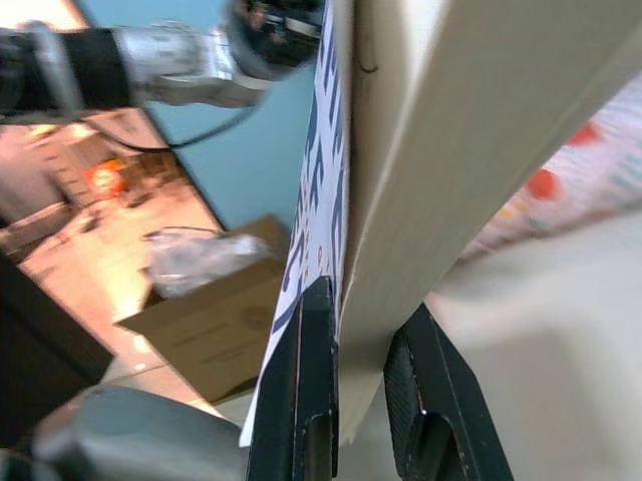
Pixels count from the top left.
<question>Say how far pixel (142, 42) is from pixel (51, 51). (in centimeters) Round it. Number only.</question>
<answer>6</answer>
<question>Looking at this photo, what's the depth of pixel (541, 85) (centimeters)? Round it. Number only.</question>
<answer>5</answer>
<question>Determine whether pixel (51, 51) is located at a distance greater than 44 cm from the camera. Return a boolean.</question>
<answer>False</answer>
<question>Pixel (142, 42) or pixel (249, 314): which one is farther away from the camera?</question>
<answer>pixel (249, 314)</answer>
